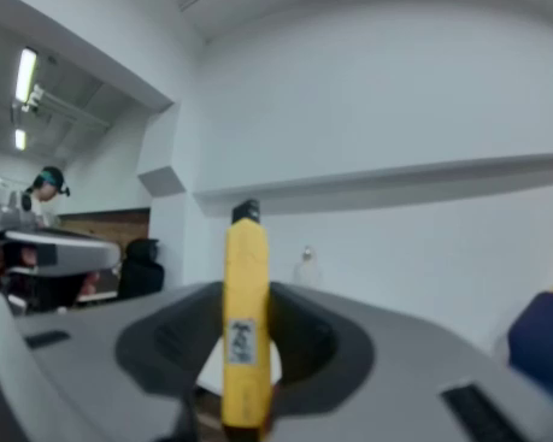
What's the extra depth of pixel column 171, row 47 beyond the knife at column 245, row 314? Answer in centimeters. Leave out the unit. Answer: 74.2
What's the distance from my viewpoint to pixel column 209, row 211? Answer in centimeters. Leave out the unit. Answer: 115.5
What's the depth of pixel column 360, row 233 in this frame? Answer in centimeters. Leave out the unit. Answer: 85.8
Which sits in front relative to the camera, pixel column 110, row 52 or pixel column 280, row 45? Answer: pixel column 110, row 52
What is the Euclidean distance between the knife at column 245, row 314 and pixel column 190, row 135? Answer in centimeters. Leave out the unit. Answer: 121.9
